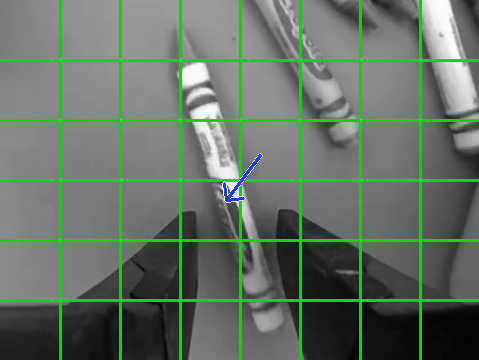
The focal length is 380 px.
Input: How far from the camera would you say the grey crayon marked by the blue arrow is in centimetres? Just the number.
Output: 10.6
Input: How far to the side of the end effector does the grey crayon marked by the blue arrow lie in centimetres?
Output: left: 0.3
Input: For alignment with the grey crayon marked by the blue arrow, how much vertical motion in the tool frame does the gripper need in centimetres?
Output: up: 1.1
